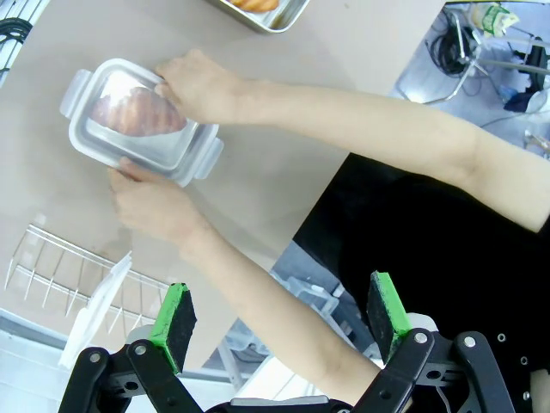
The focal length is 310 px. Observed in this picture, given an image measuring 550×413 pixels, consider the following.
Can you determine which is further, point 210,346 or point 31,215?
point 210,346

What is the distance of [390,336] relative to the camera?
99mm

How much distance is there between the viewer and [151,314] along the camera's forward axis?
562 millimetres

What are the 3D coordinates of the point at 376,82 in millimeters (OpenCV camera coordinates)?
(202, -259, 562)

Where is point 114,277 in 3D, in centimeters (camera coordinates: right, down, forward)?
(-21.2, 8.5, 37.1)

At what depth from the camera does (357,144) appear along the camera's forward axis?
1.055ft

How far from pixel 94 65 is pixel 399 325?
0.47 m

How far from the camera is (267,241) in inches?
23.85

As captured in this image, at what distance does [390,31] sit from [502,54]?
2.52 m

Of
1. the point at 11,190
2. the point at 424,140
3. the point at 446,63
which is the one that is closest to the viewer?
the point at 424,140

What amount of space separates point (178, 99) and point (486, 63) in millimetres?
2367

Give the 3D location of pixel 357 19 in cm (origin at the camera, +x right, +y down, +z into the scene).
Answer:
(15.4, -36.0, 49.1)

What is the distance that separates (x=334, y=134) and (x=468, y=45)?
7.131ft

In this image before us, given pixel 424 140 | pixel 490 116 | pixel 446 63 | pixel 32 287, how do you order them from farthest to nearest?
pixel 490 116, pixel 446 63, pixel 32 287, pixel 424 140

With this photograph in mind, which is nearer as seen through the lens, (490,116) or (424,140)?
(424,140)

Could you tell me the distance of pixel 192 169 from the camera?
0.43m

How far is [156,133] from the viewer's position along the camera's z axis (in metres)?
0.42

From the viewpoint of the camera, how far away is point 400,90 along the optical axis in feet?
5.52

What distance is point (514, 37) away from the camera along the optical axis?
1.71 m

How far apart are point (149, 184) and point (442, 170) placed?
13.83 inches

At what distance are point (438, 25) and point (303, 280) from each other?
1.91 m

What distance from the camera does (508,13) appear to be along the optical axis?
4.497 ft

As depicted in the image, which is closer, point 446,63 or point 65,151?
point 65,151
